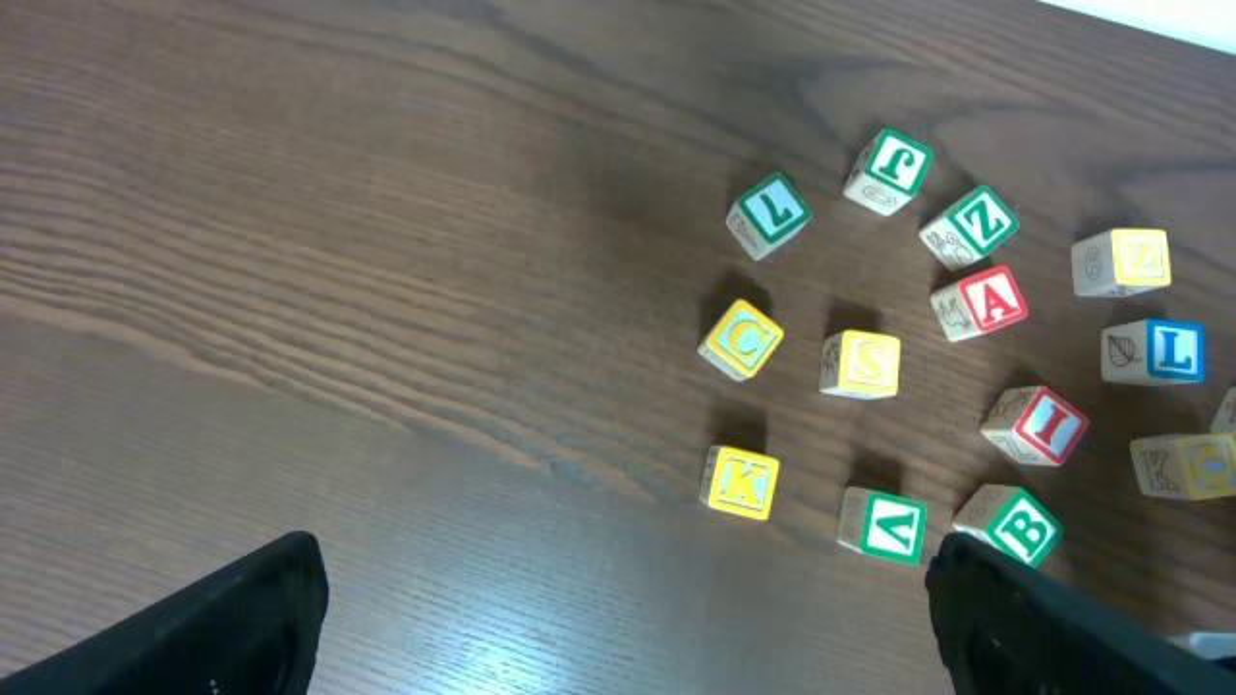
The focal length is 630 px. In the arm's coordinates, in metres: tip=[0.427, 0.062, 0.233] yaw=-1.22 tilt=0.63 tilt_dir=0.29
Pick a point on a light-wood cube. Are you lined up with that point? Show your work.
Light-wood cube: at (1123, 259)
Spot straight below the gripper: (598, 489)
Gap right in the picture: about 0.273 m
Gap up in the picture: about 0.123 m
Picture right, in the arm's axes = (cos(yaw), sin(yaw)) = (cos(-1.22), sin(-1.22)) = (0.344, -0.939)
Picture up, in the arm's axes = (-sin(yaw), cos(yaw)) = (0.939, 0.344)
Move = gap right * picture right + gap up * picture up = 0.273 * (0.344, -0.939) + 0.123 * (0.939, 0.344) = (0.209, -0.214) m
Goal = tip + move = (0.427, 0.062) + (0.209, -0.214) = (0.636, -0.152) m
Distance to move = sqrt(0.209^2 + (-0.214)^2) = 0.299 m
Lined up (within 0.02 m)? 0.299 >= 0.02, so no
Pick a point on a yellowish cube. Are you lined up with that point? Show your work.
Yellowish cube: at (740, 344)
Spot straight below the gripper: (598, 489)
Gap right in the picture: about 0.070 m
Gap up in the picture: about 0.074 m
Picture right, in the arm's axes = (cos(yaw), sin(yaw)) = (cos(-1.22), sin(-1.22)) = (0.344, -0.939)
Picture up, in the arm's axes = (-sin(yaw), cos(yaw)) = (0.939, 0.344)
Move = gap right * picture right + gap up * picture up = 0.070 * (0.344, -0.939) + 0.074 * (0.939, 0.344) = (0.094, -0.040) m
Goal = tip + move = (0.427, 0.062) + (0.094, -0.040) = (0.521, 0.022) m
Distance to move = sqrt(0.094^2 + (-0.040)^2) = 0.102 m
Lined up (within 0.02 m)? 0.102 >= 0.02, so no
